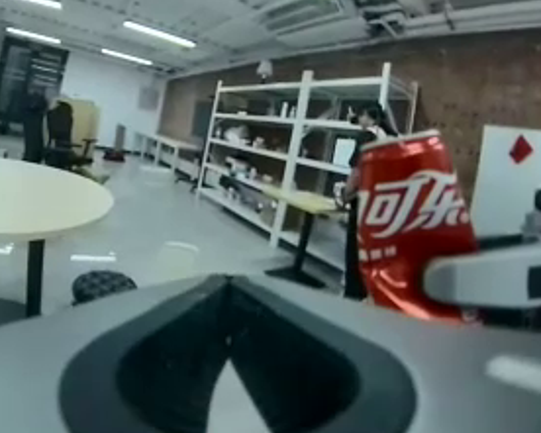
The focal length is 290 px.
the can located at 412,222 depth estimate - 0.5 ft
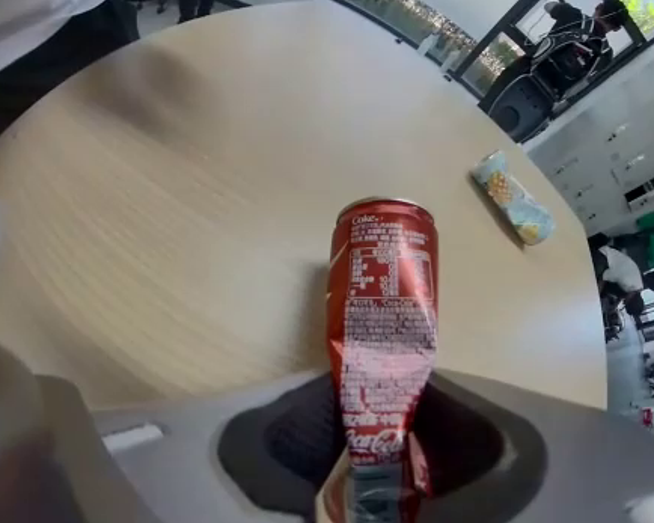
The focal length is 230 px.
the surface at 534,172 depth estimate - 1.3 ft
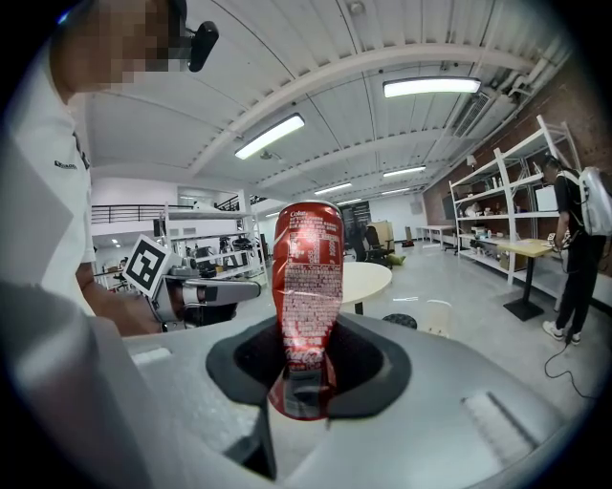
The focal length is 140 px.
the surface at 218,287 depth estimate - 0.5 ft
